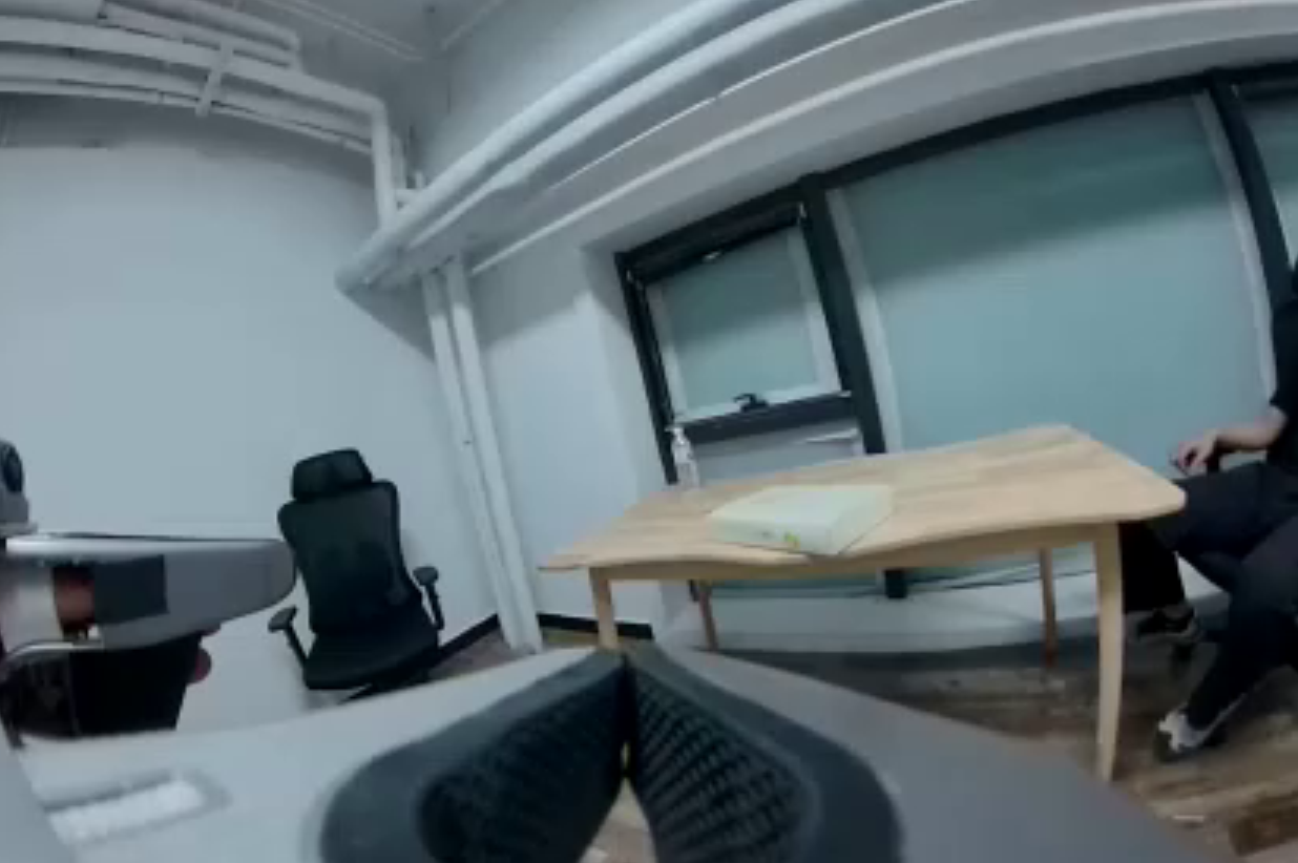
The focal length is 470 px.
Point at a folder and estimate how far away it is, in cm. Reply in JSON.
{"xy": [798, 524], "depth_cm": 85.2}
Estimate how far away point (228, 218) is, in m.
1.701
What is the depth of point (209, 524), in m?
1.525
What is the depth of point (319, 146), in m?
2.099
